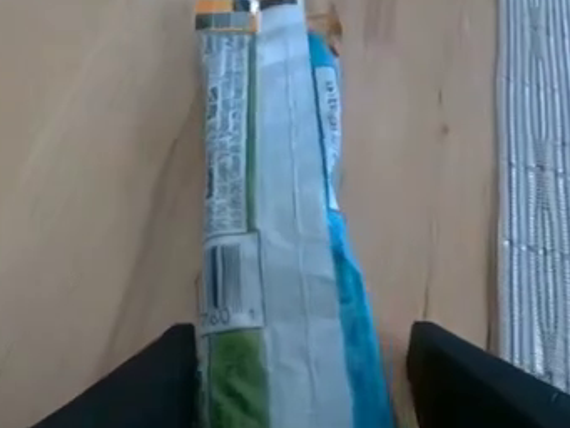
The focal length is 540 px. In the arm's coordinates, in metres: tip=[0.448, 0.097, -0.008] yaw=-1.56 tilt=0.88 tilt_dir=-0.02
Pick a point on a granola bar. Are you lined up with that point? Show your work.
Granola bar: at (276, 286)
Where the gripper would land, going straight down: (305, 346)
Error right in the picture ≈ -0.007 m
Error up in the picture ≈ 0.002 m
Picture right, in the arm's axes = (cos(yaw), sin(yaw)) = (cos(-1.56), sin(-1.56)) = (0.011, -1.000)
Picture up, in the arm's axes = (-sin(yaw), cos(yaw)) = (1.000, 0.011)
Move = error right · picture right + error up · picture up = -0.007 · (0.011, -1.000) + 0.002 · (1.000, 0.011) = (0.002, 0.007) m
Target = tip + move = (0.448, 0.097) + (0.002, 0.007) = (0.450, 0.104) m
Distance to move = √(0.002² + 0.007²) = 0.007 m
Lined up (within 0.02 m)? 0.007 < 0.02, so yes
